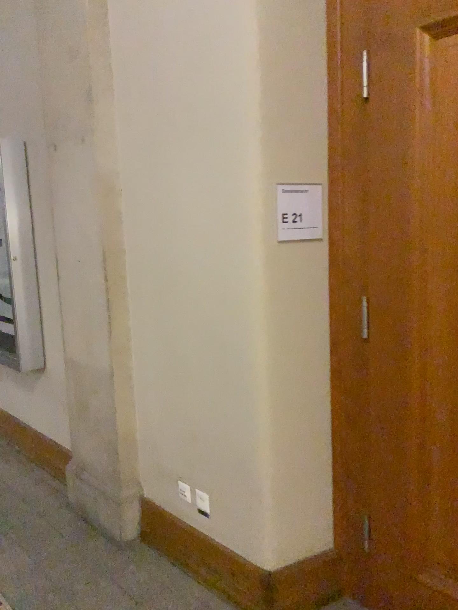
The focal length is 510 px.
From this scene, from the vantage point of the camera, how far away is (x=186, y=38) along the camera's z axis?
201 cm

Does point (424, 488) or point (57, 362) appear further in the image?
point (57, 362)

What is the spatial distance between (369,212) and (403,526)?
3.89 ft

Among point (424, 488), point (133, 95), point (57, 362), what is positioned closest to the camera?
point (424, 488)

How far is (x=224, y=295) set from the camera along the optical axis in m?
2.03

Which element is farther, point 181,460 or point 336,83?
point 181,460

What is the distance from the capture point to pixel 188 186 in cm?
211

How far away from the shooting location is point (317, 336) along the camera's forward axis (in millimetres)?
2037

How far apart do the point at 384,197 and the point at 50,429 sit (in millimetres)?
2722

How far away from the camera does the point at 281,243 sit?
190cm

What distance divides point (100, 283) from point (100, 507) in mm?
1225

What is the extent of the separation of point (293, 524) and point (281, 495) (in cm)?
16

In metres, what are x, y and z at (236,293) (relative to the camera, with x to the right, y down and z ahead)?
(0.03, -0.02, 1.97)

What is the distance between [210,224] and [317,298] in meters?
0.52

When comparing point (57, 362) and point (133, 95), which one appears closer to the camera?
point (133, 95)

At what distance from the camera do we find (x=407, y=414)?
1.83 m

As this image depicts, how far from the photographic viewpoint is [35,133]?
289 centimetres

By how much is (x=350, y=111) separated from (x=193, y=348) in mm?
1145

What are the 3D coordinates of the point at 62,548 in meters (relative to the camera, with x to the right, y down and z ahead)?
(-0.85, 1.28, 2.59)

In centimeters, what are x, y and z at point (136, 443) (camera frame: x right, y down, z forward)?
(-47, 75, 260)

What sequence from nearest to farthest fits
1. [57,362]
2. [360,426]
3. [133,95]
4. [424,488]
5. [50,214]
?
[424,488], [360,426], [133,95], [50,214], [57,362]

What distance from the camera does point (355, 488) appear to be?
2.07 m

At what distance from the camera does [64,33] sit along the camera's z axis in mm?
2482
